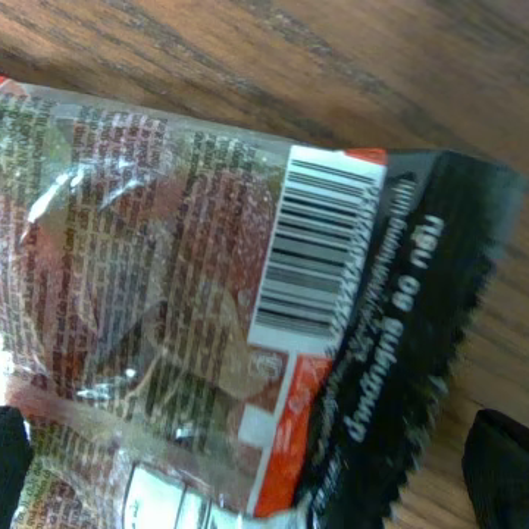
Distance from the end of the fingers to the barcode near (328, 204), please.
5.0 centimetres
